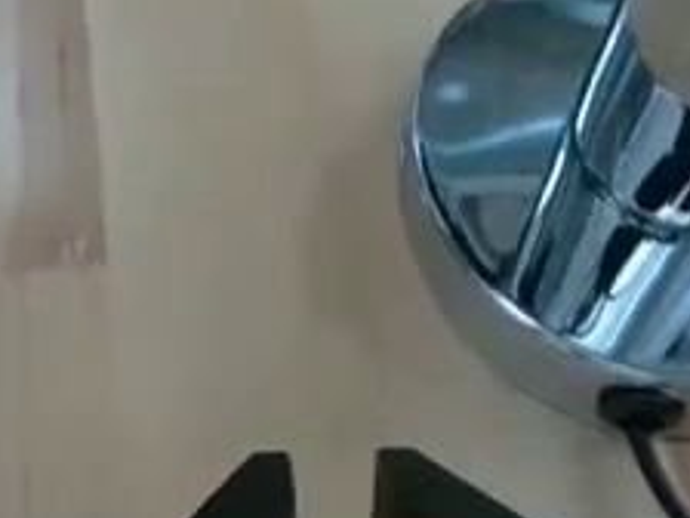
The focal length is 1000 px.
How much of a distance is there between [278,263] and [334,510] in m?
0.05

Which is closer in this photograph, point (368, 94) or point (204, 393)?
point (204, 393)

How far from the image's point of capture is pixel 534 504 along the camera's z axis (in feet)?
0.56

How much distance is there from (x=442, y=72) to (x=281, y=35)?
42mm

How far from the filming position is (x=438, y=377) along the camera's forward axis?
0.592ft

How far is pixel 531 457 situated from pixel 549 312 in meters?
0.03

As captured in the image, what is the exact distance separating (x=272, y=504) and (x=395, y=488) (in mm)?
14

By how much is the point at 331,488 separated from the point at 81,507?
1.66 inches

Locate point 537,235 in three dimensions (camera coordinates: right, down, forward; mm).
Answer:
(32, -4, 175)

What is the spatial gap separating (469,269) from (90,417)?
70 mm

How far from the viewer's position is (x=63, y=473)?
0.544ft

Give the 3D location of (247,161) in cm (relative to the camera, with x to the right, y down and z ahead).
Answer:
(-2.0, -1.9, 20.0)

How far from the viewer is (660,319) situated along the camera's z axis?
0.559ft

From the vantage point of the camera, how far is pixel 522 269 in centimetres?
17.3

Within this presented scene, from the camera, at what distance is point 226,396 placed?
175 millimetres

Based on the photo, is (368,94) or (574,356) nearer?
(574,356)

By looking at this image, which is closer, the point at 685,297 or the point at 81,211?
the point at 685,297

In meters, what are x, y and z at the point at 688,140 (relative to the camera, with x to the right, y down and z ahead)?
(0.051, -0.017, 0.155)

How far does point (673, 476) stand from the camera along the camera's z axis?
0.17 metres

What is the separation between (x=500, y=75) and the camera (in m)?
0.19

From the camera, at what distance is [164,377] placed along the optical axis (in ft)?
0.58
